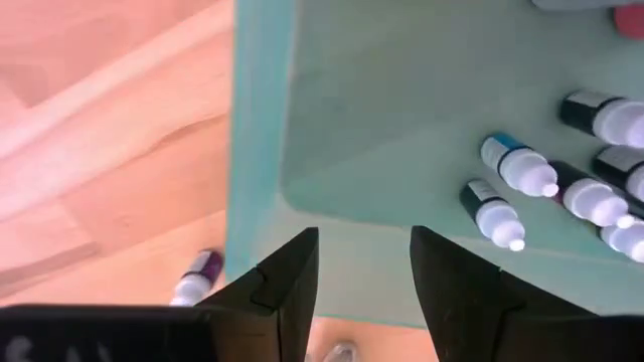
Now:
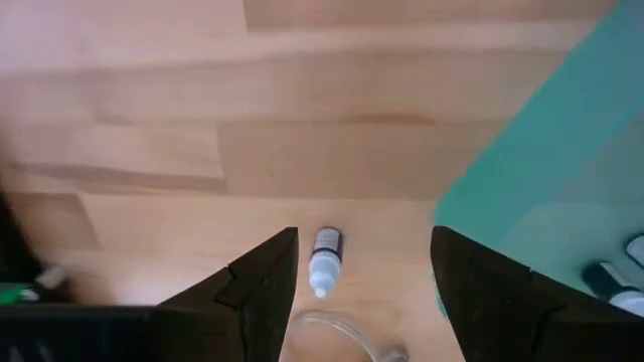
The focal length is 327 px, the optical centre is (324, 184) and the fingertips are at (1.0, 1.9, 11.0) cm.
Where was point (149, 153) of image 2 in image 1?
[22, 244]
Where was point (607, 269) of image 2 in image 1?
[473, 187]
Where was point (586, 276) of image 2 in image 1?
[463, 202]
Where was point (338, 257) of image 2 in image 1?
[207, 278]
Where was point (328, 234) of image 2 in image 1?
[199, 257]
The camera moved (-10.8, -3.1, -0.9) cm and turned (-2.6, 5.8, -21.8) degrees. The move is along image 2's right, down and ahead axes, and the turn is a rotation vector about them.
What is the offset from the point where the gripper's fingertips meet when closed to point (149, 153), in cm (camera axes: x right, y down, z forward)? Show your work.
Same point in image 1: (22, 244)
Lens distortion: small
With the camera's turn undone = (22, 244) rotated by (2.6, -5.8, 21.8) degrees = (-44, 99)
Disparity in x = -44 - 149 = -193 px
Pixels from centre = -44 - 324 = -368 px
Depth = (focal length × move right - pixels from centre × move ahead) / disparity = (327 × (-10.8) - (-368) × (-0.9)) / (-193) = (-3531.6 - 331.2) / (-193) = -3862.8 / (-193) = 20.0 cm
Right of the camera = (x - centre x) × depth / focal length = (149 - 324) × 20.0 / 327 = -10.7 cm
Down from the camera = (y - centre y) × depth / focal length = (153 - 184) × 20.0 / 327 = -1.9 cm
From the fingertips = (right, down, depth) - fingertips = (-10.7, -1.9, 20.0) - (1.0, 1.9, 11.0) = (-11.7, -3.8, 9.0) cm
Between the fingers? no
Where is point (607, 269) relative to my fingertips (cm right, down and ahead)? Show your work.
Same point in image 1: (473, 187)
Lens distortion: small
With the camera's turn undone = (473, 187) rotated by (2.6, -5.8, 21.8) degrees = (427, 219)
Disparity in x = 427 - 607 = -180 px
Pixels from centre = 427 - 324 = 103 px
Depth = (focal length × move right - pixels from centre × move ahead) / disparity = (327 × (-10.8) - 103 × (-0.9)) / (-180) = (-3531.6 - (-92.7)) / (-180) = -3438.9 / (-180) = 19.1 cm
Right of the camera ≈ 16.7 cm
Down from the camera ≈ 5.1 cm
From the fingertips = (right, down, depth) - fingertips = (16.7, 5.1, 19.1) - (1.0, 1.9, 11.0) = (15.7, 3.2, 8.1) cm
Between the fingers? no
